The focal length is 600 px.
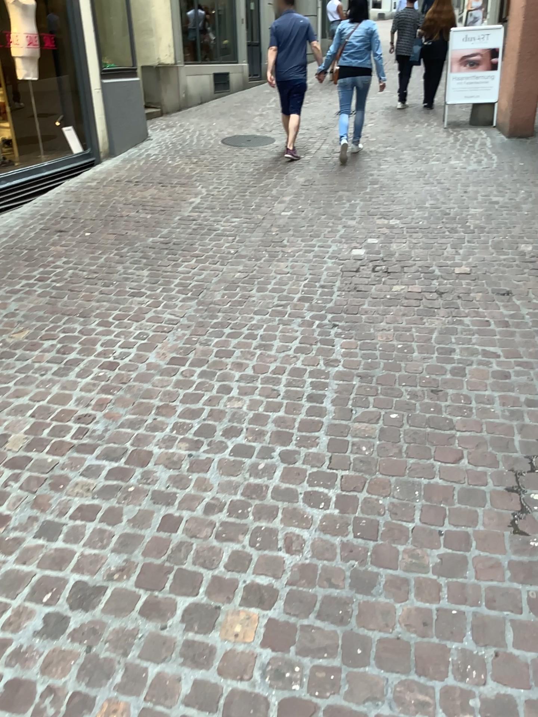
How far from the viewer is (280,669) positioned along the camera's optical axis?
158 centimetres

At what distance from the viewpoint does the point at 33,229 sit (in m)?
4.99

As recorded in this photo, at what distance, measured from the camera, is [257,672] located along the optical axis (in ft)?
5.17

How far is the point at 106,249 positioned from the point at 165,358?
5.89 ft

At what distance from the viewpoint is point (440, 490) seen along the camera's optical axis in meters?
2.13

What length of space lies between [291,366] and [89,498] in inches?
45.9

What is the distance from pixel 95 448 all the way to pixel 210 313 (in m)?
1.27

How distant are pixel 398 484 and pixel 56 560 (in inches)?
47.4

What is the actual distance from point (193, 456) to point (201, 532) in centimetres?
41

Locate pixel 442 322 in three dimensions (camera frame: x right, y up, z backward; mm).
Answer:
(960, 157, -3266)

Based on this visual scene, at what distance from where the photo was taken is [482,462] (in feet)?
7.39

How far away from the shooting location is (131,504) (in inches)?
84.6

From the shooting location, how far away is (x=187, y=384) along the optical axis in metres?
2.84

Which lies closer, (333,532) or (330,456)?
(333,532)

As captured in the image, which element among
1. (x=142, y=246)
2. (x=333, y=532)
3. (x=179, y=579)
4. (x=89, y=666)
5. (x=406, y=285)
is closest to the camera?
(x=89, y=666)

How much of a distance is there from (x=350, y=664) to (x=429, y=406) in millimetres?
1264

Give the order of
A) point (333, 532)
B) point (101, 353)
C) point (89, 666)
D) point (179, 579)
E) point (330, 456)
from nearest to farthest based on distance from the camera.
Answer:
point (89, 666), point (179, 579), point (333, 532), point (330, 456), point (101, 353)

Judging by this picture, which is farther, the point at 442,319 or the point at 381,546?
the point at 442,319

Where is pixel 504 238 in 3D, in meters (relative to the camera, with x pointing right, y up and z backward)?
(1.73, 0.82, -4.35)

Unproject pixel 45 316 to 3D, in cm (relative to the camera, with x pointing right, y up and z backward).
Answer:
(-132, 20, -353)

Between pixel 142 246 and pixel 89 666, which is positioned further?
pixel 142 246

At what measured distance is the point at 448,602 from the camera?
5.67 feet

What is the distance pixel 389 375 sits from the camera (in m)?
2.83
